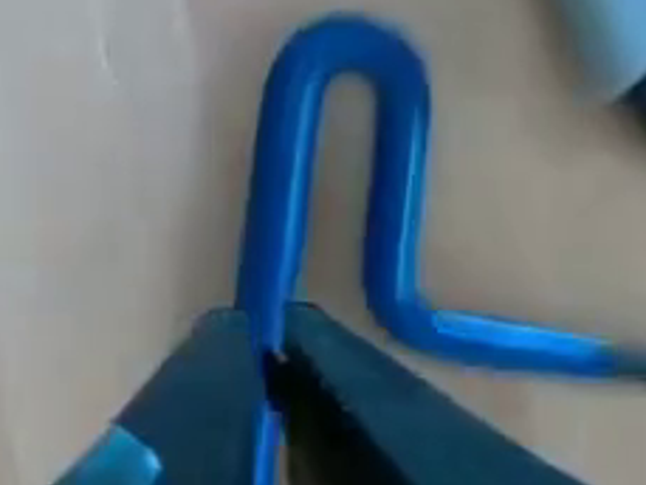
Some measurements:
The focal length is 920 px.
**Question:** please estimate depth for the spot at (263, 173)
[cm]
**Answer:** 15.0 centimetres

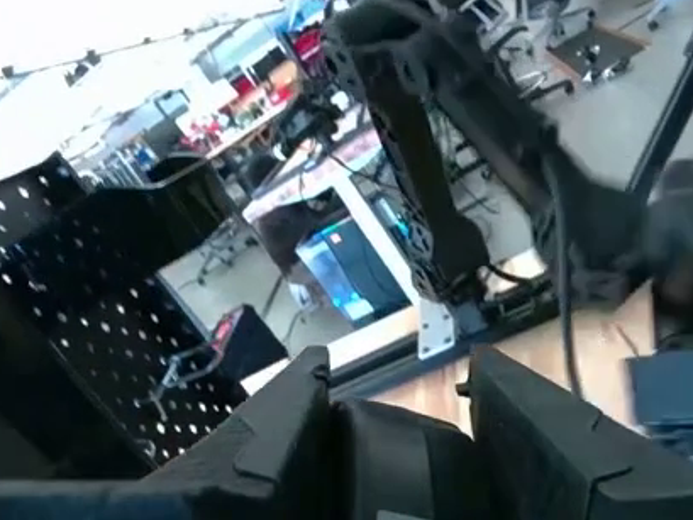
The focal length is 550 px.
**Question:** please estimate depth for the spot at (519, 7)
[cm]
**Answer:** 463.7 centimetres

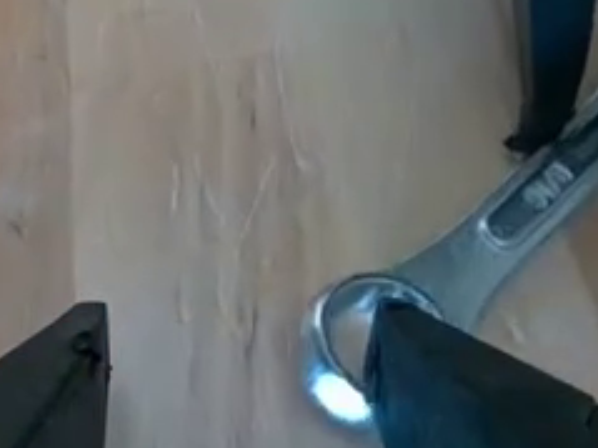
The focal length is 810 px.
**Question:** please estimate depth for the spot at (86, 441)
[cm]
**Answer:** 8.6 centimetres

